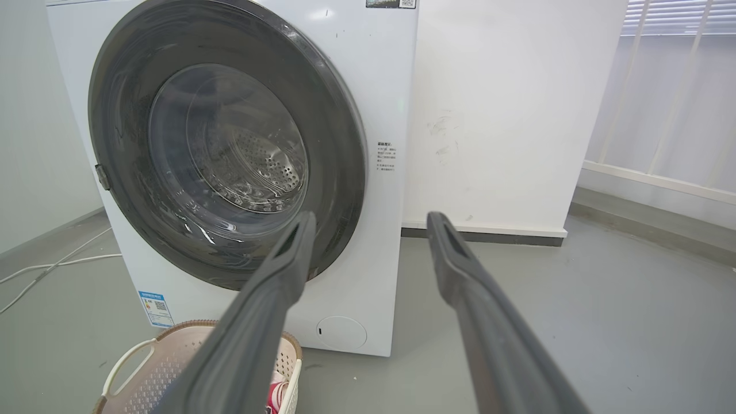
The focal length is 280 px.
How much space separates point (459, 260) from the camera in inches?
3.23

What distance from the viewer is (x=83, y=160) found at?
1.126m

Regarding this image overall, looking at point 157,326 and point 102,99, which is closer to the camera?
point 102,99

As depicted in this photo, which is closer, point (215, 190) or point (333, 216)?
point (333, 216)

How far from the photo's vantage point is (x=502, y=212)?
1086 mm

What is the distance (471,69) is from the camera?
2.970 ft

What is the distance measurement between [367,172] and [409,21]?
0.214 metres

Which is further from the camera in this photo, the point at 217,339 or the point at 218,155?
the point at 218,155

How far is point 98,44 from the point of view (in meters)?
0.435

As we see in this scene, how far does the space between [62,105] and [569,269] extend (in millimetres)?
1971

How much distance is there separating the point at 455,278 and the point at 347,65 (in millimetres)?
395

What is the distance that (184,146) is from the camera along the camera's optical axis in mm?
539

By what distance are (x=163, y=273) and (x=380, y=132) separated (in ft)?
1.872

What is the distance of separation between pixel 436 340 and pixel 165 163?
2.395 feet

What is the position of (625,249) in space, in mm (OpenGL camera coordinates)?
(1043, -186, -1095)

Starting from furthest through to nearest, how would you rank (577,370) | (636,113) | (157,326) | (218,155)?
(636,113), (157,326), (577,370), (218,155)

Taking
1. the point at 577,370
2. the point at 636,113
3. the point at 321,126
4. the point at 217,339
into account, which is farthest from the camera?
the point at 636,113

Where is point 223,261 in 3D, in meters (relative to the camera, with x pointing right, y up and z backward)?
(-0.265, -0.108, -0.527)

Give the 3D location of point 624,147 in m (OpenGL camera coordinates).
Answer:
(1.223, 0.264, -1.291)

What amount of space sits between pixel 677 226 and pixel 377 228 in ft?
4.937

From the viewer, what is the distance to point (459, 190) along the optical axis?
1.075 m

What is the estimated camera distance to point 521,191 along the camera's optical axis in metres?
1.044

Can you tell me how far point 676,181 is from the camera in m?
1.244
